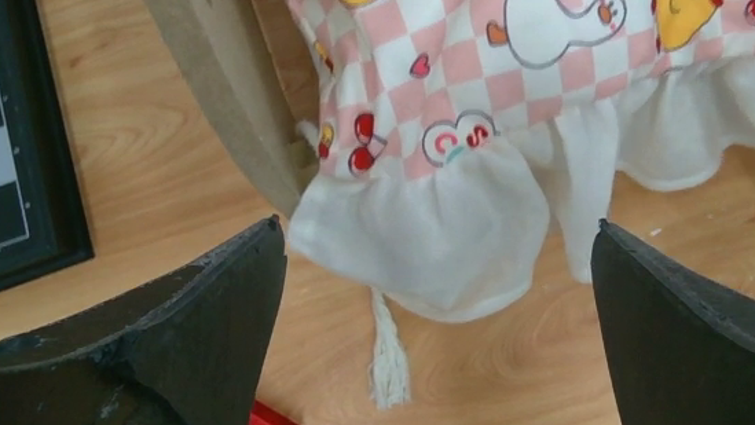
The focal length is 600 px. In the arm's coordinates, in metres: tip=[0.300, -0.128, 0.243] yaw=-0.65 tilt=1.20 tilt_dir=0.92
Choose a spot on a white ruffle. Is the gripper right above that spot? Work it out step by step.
White ruffle: at (435, 238)
Going straight down, the gripper lands at: (440, 290)
Gap right in the image ≈ -0.002 m
Gap up in the image ≈ 0.021 m
Image right, in the arm's axes = (cos(yaw), sin(yaw)) = (cos(-0.65), sin(-0.65)) = (0.796, -0.605)
Image up, in the arm's axes = (-sin(yaw), cos(yaw)) = (0.605, 0.796)
Move = gap right · image right + gap up · image up = -0.002 · (0.796, -0.605) + 0.021 · (0.605, 0.796) = (0.011, 0.018) m
Target = tip + move = (0.300, -0.128) + (0.011, 0.018) = (0.311, -0.110) m
Distance to move = √(0.011² + 0.018²) = 0.021 m
Lined up (within 0.02 m)? 0.021 ≥ 0.02, so no
